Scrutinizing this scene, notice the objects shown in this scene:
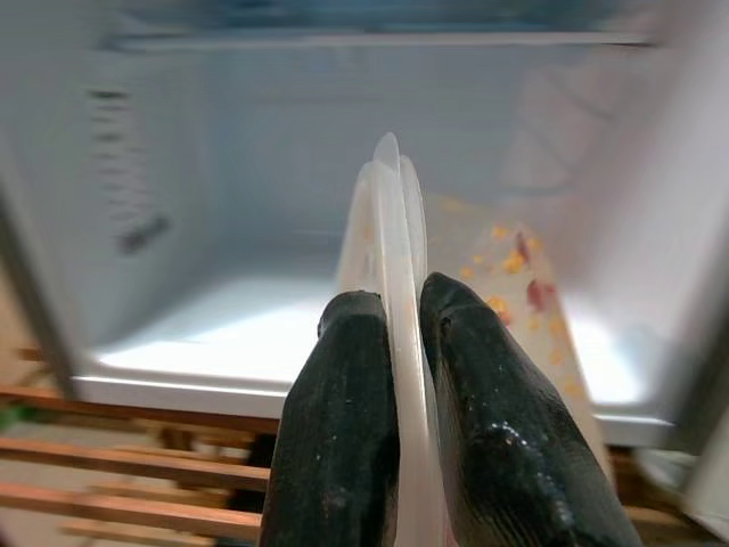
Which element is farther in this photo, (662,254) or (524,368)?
(662,254)

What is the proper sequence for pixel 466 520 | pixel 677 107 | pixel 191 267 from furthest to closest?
pixel 191 267 → pixel 677 107 → pixel 466 520

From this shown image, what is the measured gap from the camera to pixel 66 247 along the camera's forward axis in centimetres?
27.4

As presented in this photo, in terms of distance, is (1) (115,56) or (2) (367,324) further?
(1) (115,56)

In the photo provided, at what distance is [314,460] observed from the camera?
2.22 inches

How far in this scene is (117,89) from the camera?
30.4 centimetres

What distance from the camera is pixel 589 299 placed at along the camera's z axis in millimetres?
321

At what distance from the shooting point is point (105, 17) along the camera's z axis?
0.958 ft

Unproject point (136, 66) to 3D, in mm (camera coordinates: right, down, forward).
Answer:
(-160, -140, 317)

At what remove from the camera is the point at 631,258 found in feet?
0.908

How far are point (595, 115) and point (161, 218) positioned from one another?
0.333m

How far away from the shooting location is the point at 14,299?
259mm

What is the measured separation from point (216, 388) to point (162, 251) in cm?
13.5

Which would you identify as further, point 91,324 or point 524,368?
point 91,324

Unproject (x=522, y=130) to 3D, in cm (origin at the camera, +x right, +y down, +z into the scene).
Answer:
(12.5, -11.0, 36.7)

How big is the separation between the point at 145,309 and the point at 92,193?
3.52 inches

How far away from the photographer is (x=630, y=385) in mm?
258

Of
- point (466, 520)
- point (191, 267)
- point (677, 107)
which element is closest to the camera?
point (466, 520)

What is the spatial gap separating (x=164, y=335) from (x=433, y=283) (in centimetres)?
27.5

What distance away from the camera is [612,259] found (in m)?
0.299

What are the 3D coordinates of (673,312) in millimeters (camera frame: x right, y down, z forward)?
(157, 23, 233)

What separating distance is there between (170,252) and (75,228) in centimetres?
9.3

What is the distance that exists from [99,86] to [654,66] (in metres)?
0.335
